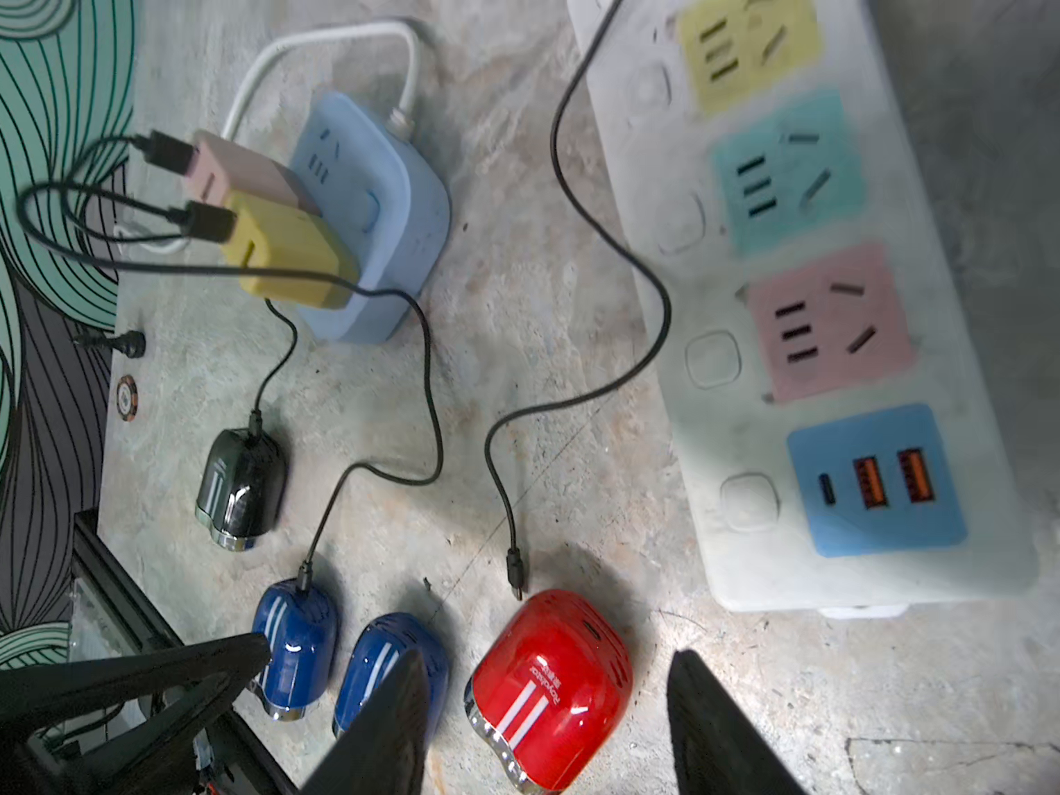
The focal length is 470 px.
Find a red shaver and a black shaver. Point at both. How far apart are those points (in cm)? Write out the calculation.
Red shaver: pixel (549, 691), depth ≈ 17.8 cm
Black shaver: pixel (240, 488), depth ≈ 29.2 cm
Offset in the image plane ≈ 19.9 cm
Depth offset = 29.2 - 17.8 = 11.4 cm
Distance = √(offset in the image plane² + depth offset²) = √(19.9² + 11.4²) = 22.9 cm
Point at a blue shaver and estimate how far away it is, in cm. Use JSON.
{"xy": [295, 656], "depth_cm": 27.0}
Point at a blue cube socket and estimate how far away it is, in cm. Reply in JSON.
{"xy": [381, 209], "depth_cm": 21.4}
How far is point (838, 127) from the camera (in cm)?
12.7
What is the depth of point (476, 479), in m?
0.226
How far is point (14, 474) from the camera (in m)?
0.453
